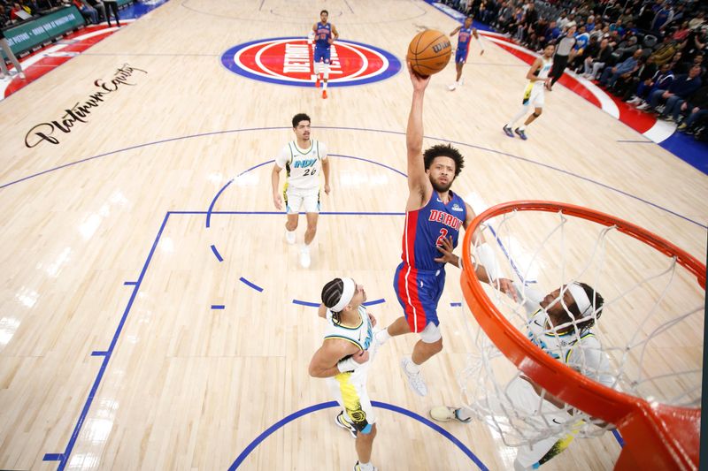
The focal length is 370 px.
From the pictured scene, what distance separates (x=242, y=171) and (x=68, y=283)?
3106 mm

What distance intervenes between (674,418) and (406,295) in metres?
2.30

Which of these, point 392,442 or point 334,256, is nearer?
point 392,442

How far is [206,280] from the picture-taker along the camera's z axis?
4570mm

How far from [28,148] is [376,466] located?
8112 mm

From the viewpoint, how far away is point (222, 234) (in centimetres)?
525

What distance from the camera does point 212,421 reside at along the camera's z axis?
3.26 metres

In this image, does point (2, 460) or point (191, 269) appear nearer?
point (2, 460)

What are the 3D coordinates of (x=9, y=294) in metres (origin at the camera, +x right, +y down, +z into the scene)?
(-3.95, 0.68, 4.27)

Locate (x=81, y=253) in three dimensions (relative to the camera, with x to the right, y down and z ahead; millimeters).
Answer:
(-3534, 230, 4840)

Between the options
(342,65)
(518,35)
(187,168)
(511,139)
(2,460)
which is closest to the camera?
(2,460)

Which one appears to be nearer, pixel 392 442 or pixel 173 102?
pixel 392 442

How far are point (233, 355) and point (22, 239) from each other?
3.61 m

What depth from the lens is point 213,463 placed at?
2.99m

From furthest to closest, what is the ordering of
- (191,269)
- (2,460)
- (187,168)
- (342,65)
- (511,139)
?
1. (342,65)
2. (511,139)
3. (187,168)
4. (191,269)
5. (2,460)

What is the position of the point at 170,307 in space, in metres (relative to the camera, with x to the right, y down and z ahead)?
(-2.08, 0.82, 4.21)

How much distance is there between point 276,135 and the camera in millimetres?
7832

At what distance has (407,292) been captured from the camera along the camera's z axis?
321 cm

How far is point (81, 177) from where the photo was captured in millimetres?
6266

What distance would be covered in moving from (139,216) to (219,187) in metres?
1.28

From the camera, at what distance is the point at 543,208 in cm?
269

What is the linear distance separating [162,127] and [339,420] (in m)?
7.26

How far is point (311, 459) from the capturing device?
3039 mm
